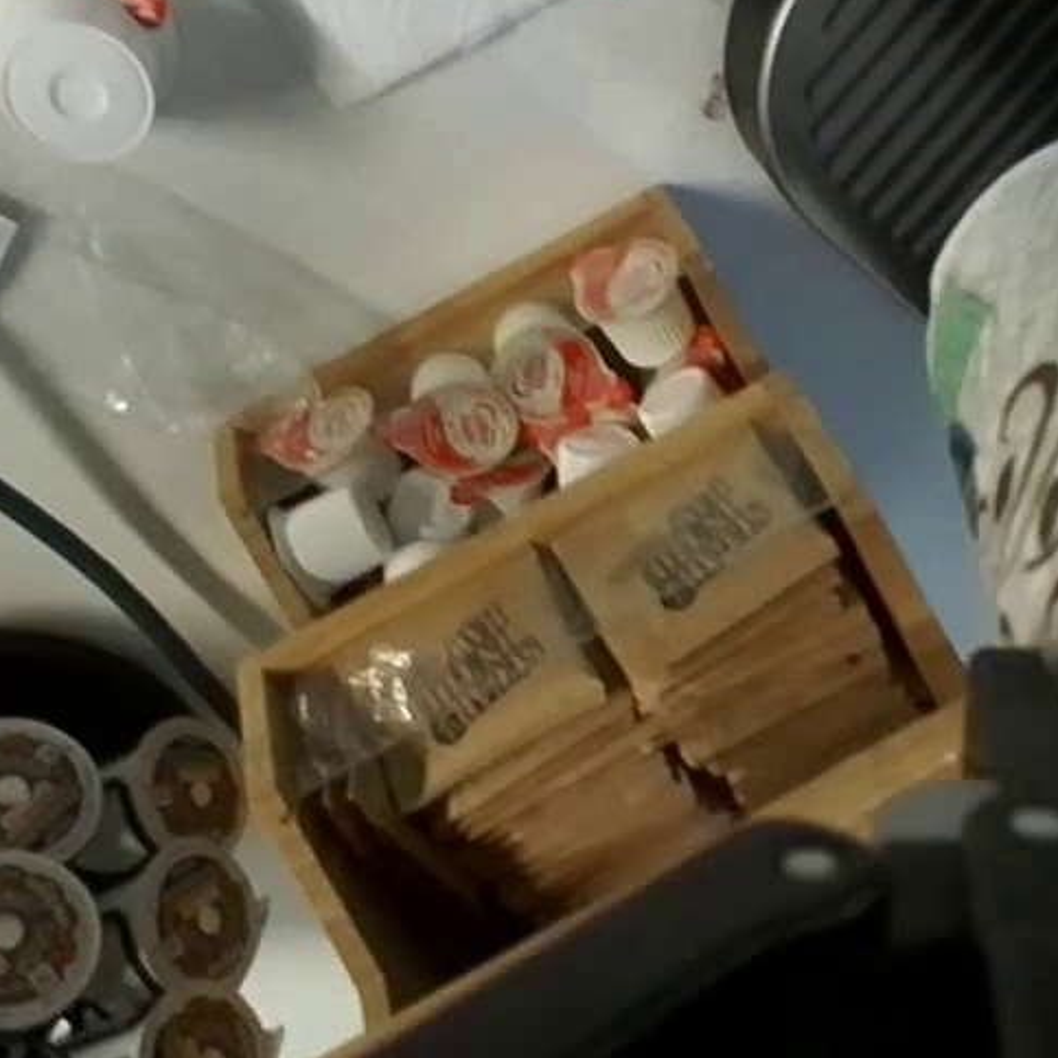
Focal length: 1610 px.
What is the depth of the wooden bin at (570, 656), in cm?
38.9
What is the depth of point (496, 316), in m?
0.527
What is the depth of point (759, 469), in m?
0.416
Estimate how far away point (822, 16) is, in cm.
47.0
